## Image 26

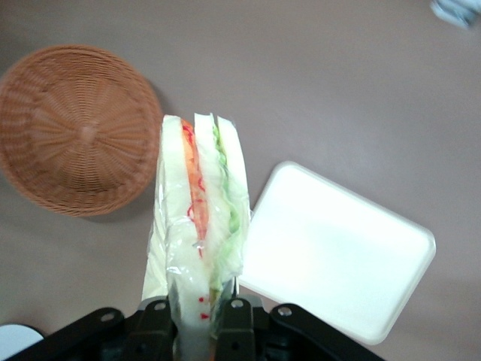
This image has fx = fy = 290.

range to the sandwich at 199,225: 5.1 inches.
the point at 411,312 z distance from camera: 24.6 inches.
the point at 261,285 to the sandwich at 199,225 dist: 20.2 inches.
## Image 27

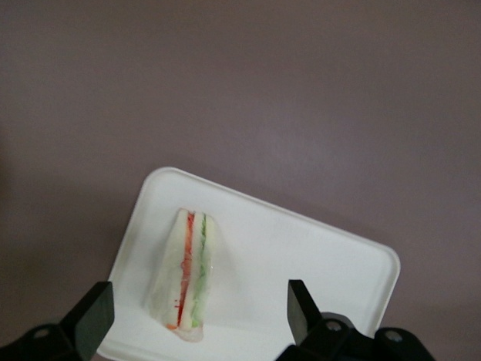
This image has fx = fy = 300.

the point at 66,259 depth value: 15.2 inches.
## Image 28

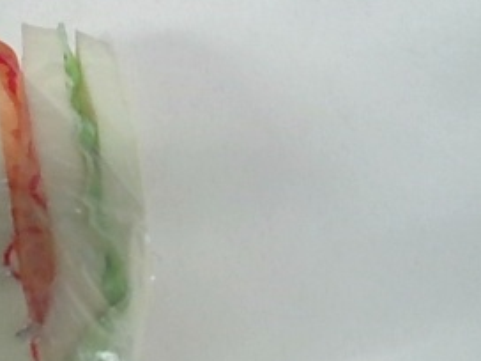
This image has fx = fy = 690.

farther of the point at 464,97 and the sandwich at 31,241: The point at 464,97.
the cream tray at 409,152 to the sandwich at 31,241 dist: 7.2 inches.
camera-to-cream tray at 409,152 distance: 11.1 inches.
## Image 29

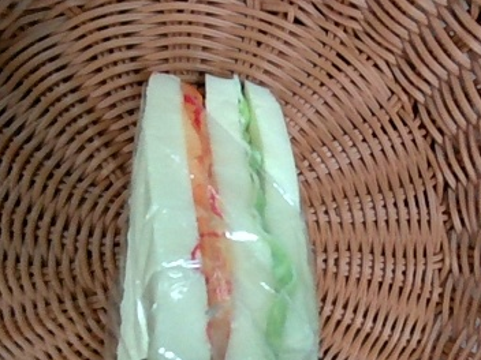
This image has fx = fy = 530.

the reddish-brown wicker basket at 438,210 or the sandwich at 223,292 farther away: The reddish-brown wicker basket.
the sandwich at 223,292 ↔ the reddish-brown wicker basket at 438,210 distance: 4.8 inches.
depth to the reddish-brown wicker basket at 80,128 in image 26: 21.2 inches.
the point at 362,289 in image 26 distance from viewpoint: 24.1 inches.
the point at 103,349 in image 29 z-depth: 8.7 inches.
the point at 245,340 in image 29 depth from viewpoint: 5.0 inches.
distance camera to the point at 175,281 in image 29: 5.2 inches.
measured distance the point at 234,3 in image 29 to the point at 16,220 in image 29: 4.7 inches.
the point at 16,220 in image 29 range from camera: 8.5 inches.
